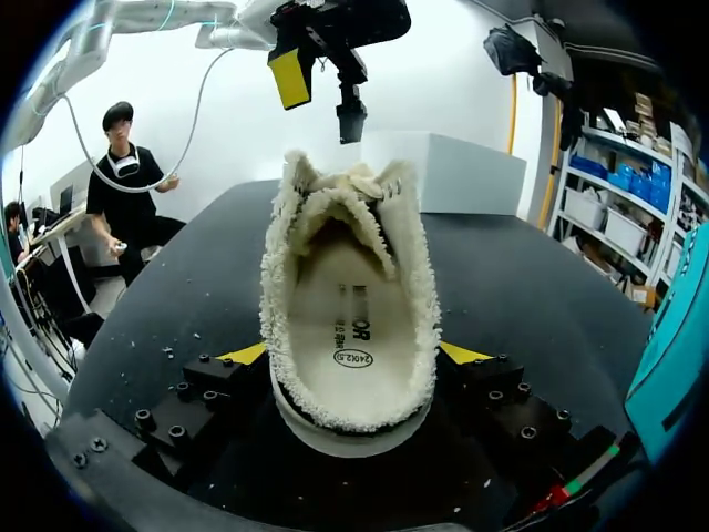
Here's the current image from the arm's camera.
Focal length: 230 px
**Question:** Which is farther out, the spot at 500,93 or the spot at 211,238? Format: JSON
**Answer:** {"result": "spot at 500,93"}

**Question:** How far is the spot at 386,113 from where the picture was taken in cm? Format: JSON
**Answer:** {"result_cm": 126.2}

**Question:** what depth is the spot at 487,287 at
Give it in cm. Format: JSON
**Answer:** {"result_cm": 19.7}

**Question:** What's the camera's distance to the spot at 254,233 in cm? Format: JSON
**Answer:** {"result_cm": 27.8}

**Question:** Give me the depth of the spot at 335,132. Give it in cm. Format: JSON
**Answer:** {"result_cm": 126.7}

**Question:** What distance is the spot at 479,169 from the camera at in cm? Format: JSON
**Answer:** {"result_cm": 37.4}

